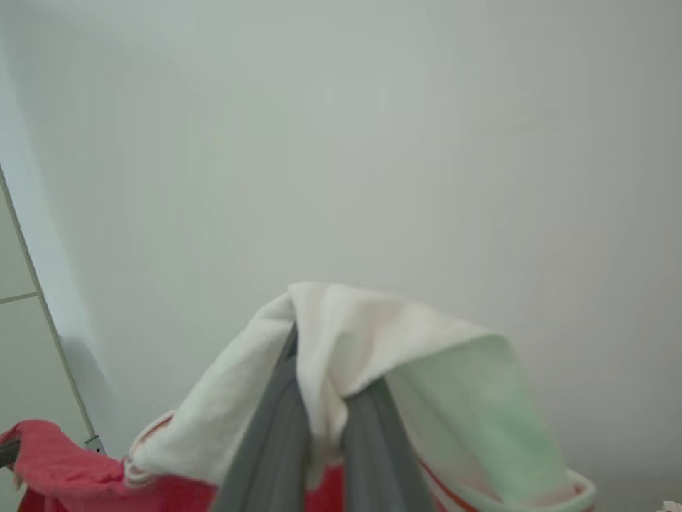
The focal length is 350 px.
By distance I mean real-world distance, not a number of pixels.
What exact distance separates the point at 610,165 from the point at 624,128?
0.145 ft

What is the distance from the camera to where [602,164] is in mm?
429

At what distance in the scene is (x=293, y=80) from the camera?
1.736 feet

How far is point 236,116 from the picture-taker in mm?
573

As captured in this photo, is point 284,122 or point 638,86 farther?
point 284,122

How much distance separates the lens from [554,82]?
424mm

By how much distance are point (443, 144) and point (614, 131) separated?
199mm

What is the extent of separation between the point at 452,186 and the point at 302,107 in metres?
0.254

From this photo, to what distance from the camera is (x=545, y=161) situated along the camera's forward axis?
0.449 m

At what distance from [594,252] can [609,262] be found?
2.2 centimetres

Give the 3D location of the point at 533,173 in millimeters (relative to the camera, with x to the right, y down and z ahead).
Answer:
(251, -108, 457)

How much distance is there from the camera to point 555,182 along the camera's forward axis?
45.1 centimetres

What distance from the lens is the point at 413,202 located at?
51.4 centimetres

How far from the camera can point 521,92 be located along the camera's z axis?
1.441 feet

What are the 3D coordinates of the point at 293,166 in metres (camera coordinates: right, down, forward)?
(-0.077, -0.144, 0.561)

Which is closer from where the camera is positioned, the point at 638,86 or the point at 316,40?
the point at 638,86

